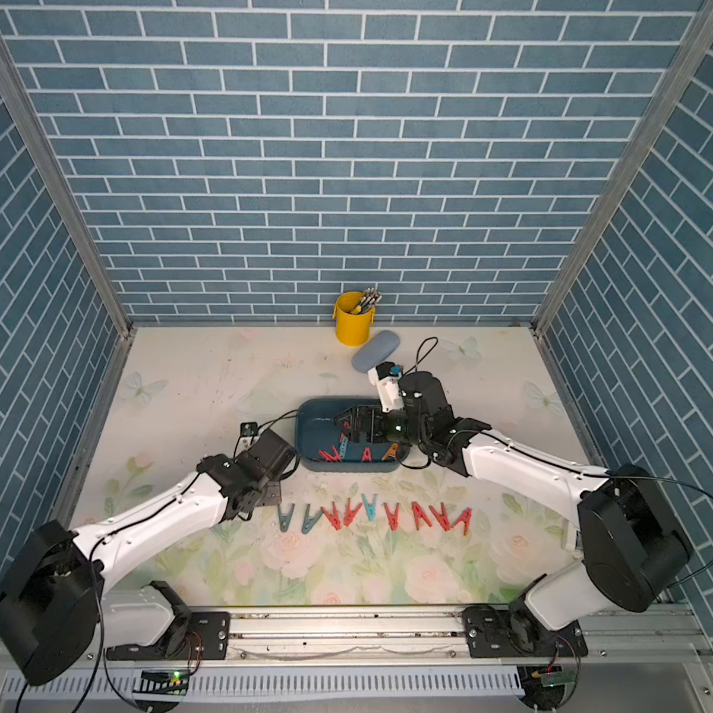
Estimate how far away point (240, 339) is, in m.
1.207
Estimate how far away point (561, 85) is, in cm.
80.8
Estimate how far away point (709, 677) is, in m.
0.734
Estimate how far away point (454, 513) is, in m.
0.896
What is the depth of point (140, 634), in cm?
59.5
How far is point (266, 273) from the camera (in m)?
1.138
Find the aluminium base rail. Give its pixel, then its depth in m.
(410, 639), 0.766 m
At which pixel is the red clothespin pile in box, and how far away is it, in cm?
(368, 454), 96.1 cm
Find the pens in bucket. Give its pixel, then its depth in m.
(371, 297), 1.057 m
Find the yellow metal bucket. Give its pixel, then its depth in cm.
(353, 329), 117.0 cm
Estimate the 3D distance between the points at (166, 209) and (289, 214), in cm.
27.7
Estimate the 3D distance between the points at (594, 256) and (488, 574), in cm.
77.1
